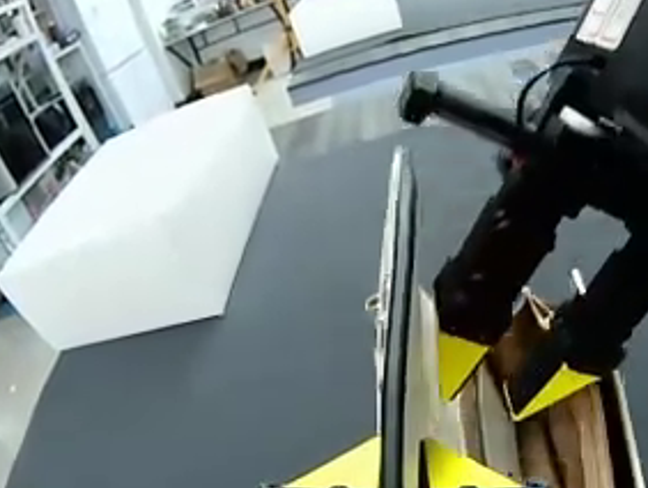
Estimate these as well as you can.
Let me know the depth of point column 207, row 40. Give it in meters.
5.009 meters
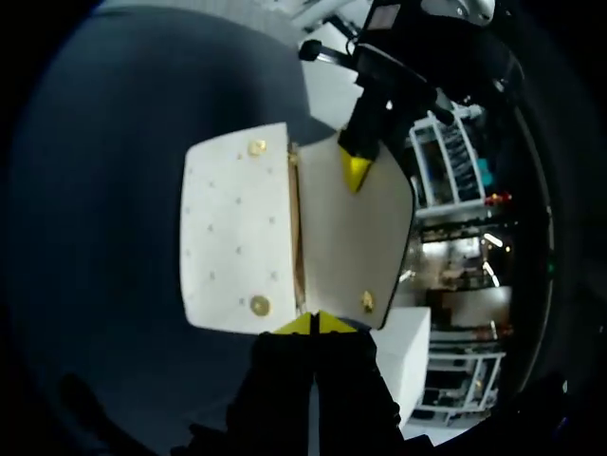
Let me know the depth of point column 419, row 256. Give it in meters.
3.515 meters
